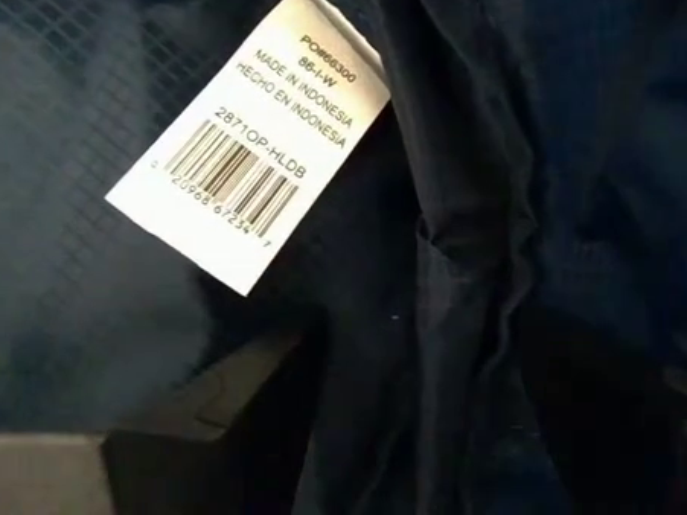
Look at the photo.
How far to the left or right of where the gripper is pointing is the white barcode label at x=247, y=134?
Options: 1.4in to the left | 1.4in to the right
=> 1.4in to the left
